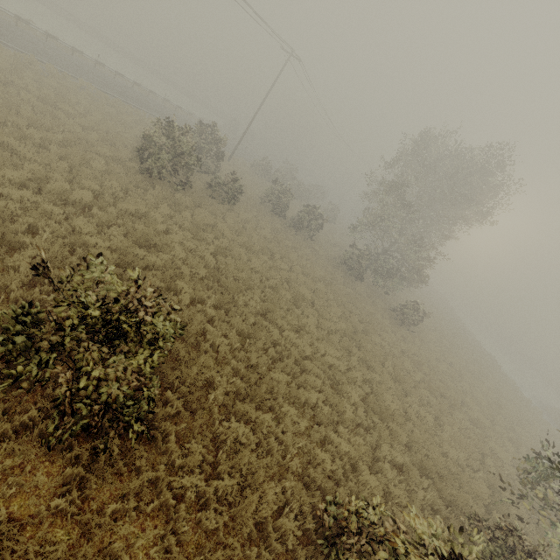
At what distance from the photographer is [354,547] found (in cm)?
488

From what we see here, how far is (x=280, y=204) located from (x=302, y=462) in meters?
19.8

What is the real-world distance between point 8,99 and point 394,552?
20.0 metres

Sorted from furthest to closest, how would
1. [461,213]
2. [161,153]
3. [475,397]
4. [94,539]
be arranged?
[461,213] → [475,397] → [161,153] → [94,539]

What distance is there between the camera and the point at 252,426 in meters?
6.95

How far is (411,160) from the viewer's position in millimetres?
22750

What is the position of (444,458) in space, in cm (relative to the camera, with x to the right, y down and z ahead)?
(583, 636, 995)

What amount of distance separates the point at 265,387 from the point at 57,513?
4478mm

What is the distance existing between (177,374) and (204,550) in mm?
3212

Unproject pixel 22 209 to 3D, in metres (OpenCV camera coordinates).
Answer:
(-7.38, -2.02, 8.02)

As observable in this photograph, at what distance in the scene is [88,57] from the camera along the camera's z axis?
1046 inches

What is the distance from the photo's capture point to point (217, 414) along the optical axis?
6516 mm

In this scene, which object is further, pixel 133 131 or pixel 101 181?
pixel 133 131

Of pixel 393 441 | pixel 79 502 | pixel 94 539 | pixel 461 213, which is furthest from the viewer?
pixel 461 213

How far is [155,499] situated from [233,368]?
3606 millimetres

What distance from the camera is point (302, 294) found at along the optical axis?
13766 millimetres

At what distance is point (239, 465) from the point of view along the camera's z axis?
593 cm

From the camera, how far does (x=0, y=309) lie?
18.9 feet

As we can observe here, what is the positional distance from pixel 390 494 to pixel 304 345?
540 cm

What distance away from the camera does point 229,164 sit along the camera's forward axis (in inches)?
1156

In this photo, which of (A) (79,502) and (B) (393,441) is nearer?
(A) (79,502)

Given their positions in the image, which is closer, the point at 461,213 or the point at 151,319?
the point at 151,319
